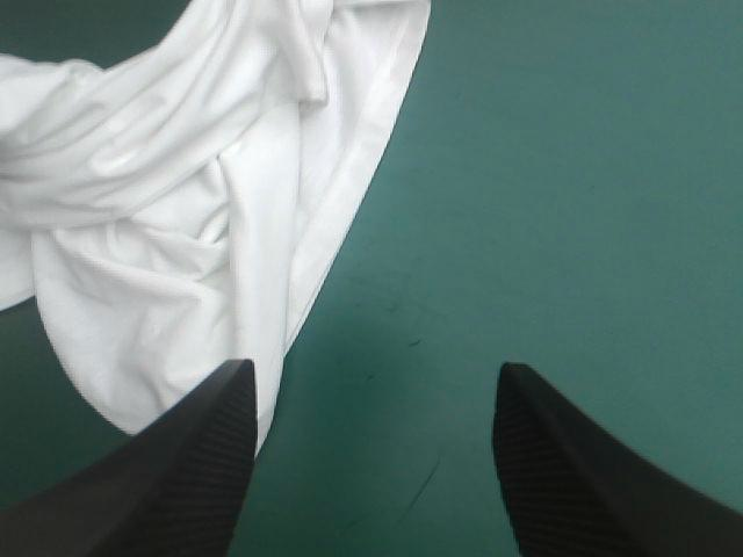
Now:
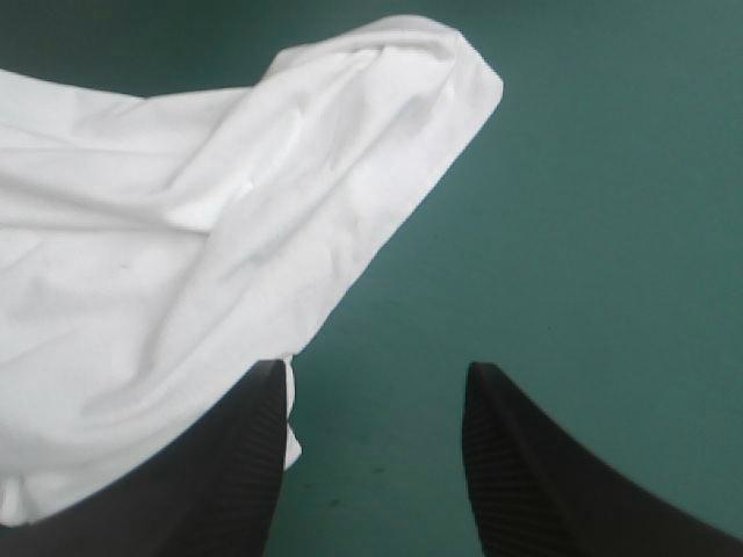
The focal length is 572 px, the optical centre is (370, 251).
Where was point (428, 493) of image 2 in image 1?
[472, 360]
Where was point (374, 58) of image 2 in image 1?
out of view
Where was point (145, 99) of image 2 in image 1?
out of view
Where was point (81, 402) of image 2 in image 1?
[95, 277]
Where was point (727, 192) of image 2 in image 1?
out of view
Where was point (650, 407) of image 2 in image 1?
[723, 260]
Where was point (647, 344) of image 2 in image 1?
[717, 190]
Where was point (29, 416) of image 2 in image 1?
[43, 294]
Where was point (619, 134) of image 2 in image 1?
out of view
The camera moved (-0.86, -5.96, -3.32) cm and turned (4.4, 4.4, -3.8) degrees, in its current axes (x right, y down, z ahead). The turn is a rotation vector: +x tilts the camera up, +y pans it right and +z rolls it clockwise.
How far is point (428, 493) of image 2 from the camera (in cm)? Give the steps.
In image 1: (472, 360)
Lens distortion: small
With the camera's turn undone = (472, 360) rotated by (-4.4, -4.4, 3.8) degrees = (420, 410)
Disparity in y = 410 - 493 = -83 px
Pixels from centre = 410 - 251 = 159 px
Depth = (focal length × move down - pixels from centre × move ahead) / disparity = (572 × (-5.96) - 159 × (-3.32)) / (-83) = (-3409.12 - (-527.88)) / (-83) = -2881.24 / (-83) = 34.7 cm
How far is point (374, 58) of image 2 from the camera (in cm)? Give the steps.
In image 1: out of view, so can't triangulate
Depth ≈ 37.2 cm
